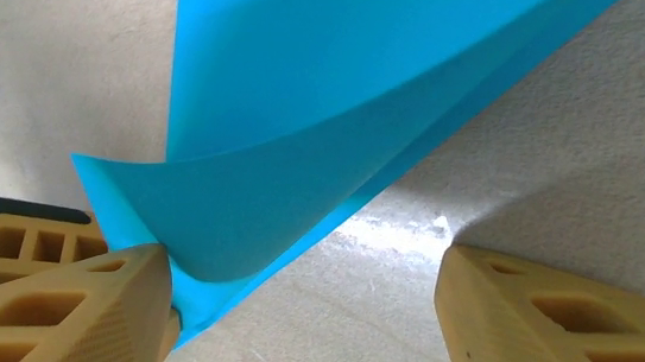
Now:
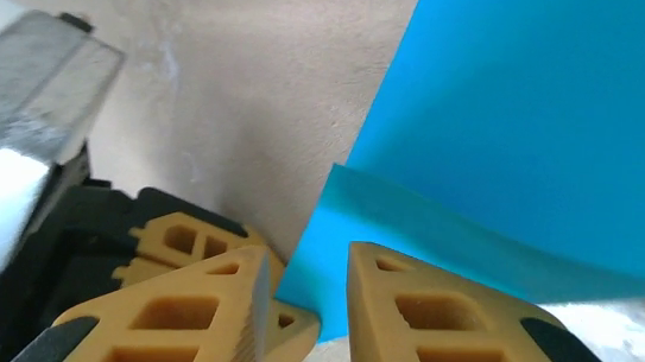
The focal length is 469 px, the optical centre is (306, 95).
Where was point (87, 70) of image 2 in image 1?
out of view
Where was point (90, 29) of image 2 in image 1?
moved
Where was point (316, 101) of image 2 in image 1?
[94, 76]
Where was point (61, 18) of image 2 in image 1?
out of view
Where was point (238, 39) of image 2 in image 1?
[27, 33]
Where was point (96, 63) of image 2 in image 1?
out of view
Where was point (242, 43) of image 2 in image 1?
[31, 35]
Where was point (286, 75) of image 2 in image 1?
[68, 57]
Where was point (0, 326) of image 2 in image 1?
out of view
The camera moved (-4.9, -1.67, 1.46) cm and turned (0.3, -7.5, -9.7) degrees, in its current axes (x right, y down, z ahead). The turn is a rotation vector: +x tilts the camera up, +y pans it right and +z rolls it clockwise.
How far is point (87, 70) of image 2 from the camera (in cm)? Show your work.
Match in image 1: out of view, so can't triangulate
Estimated depth ~ 9.8 cm
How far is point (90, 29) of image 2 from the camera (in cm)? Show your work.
Match in image 1: it moved, so can't triangulate
Estimated depth ~ 11.1 cm
